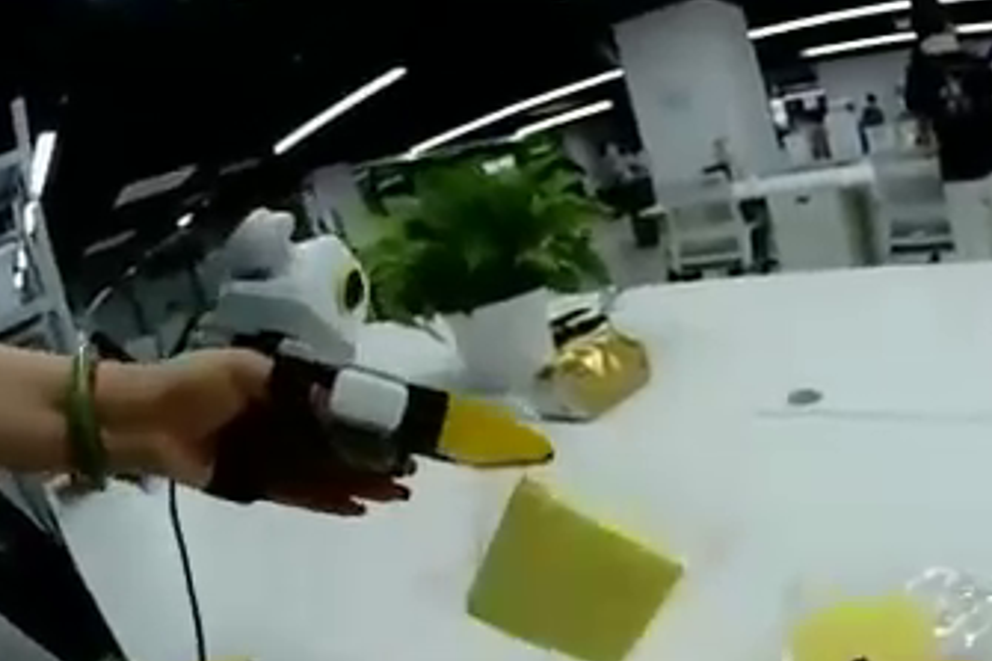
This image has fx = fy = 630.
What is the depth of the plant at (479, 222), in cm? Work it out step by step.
Real span ~ 20.4 cm
Opposite edges: (467, 156), (493, 299)
Span in the image = sqrt((493 - 467)**2 + (299 - 156)**2) = 145 px
Depth = focal length * real span / span in the image = 630 * 20.4 / 145 = 88.6 cm
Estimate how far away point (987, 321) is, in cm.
65.7
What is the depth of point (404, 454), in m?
0.291
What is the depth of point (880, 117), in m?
4.686
